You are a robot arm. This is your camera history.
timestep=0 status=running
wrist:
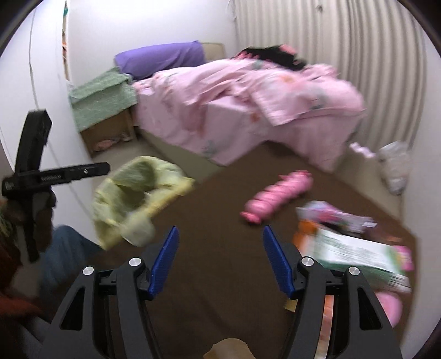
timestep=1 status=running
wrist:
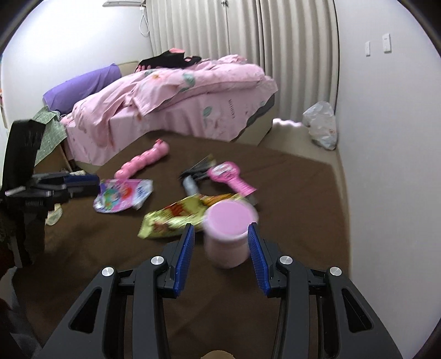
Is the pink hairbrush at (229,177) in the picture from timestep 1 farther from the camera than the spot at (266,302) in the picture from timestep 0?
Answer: yes
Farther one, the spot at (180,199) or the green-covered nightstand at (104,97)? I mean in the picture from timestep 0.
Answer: the green-covered nightstand at (104,97)
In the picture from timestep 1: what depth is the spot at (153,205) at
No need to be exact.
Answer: 26cm
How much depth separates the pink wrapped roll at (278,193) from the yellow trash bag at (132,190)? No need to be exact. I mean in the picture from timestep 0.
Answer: 14cm
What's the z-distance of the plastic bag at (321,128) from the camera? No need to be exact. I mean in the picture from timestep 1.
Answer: 133cm
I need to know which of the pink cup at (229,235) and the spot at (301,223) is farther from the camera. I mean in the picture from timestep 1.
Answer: the spot at (301,223)
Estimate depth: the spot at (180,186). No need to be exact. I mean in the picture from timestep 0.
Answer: 31cm
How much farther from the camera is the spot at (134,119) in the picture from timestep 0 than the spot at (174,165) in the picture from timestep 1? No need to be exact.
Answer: 129cm
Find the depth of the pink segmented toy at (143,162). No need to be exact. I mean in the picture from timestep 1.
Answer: 33cm
